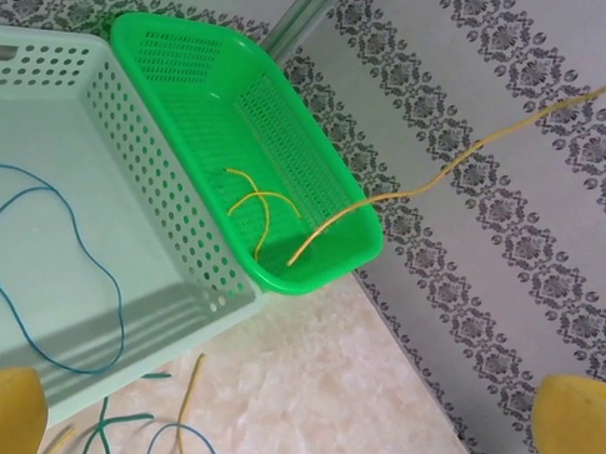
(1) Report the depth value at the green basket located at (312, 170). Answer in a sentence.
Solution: I'd estimate 68.6 centimeters.
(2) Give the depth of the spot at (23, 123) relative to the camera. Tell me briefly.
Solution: About 48.5 centimeters from the camera.
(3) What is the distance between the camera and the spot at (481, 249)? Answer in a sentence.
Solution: I'd say 69.2 centimeters.
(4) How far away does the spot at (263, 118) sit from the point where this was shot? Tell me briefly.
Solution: 71.5 centimeters.
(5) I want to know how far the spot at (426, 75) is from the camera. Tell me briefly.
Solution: 68.8 centimeters, roughly.
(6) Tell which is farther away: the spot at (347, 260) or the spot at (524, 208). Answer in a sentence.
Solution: The spot at (524, 208) is the farther one.
